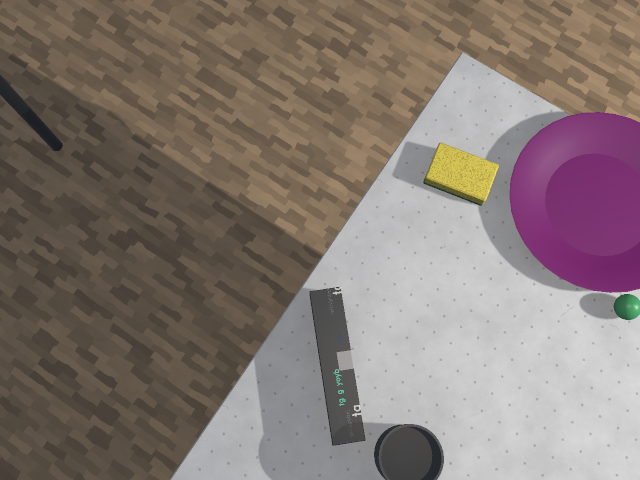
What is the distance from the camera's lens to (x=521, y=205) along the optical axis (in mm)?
1026

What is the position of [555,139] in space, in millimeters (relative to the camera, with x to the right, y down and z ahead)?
(340, -145, 1053)

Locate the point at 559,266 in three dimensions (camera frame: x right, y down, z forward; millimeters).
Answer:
(329, 36, 1003)

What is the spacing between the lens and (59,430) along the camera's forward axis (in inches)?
63.38

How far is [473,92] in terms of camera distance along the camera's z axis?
1.09 m

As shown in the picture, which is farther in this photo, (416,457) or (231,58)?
(231,58)

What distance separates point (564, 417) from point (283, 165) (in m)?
0.99

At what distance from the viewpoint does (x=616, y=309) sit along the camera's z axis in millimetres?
986

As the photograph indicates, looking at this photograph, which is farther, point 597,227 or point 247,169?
point 247,169

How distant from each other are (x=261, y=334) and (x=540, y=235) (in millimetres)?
811

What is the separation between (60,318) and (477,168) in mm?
1077

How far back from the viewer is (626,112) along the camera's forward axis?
1800 millimetres

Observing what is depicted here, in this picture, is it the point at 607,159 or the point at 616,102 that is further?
the point at 616,102

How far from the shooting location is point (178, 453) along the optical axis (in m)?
1.60

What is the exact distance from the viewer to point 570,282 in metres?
0.99

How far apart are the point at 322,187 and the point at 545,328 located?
847 mm

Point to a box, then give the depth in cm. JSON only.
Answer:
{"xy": [336, 366], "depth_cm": 94.1}

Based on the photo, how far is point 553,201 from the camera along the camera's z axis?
1042 mm
